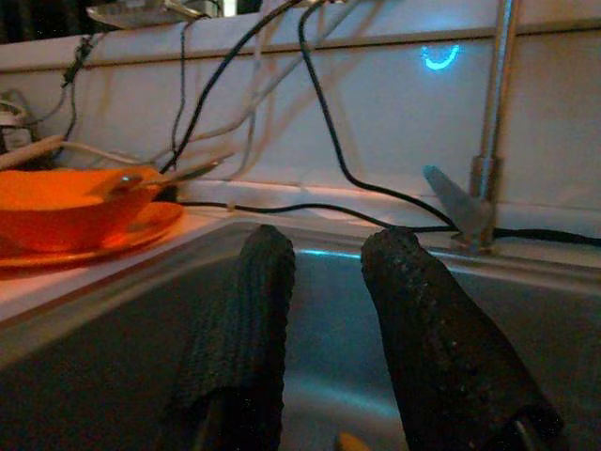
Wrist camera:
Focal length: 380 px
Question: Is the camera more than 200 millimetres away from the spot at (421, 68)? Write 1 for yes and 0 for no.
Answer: 1

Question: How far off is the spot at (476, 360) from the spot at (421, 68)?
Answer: 378 millimetres

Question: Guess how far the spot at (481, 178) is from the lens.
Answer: 336 millimetres

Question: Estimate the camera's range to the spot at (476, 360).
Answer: 58 millimetres

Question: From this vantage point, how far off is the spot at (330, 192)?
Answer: 454 millimetres

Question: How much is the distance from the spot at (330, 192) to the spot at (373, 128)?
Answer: 90 millimetres

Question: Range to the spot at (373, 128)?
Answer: 410 millimetres

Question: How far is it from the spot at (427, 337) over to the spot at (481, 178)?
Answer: 311 millimetres

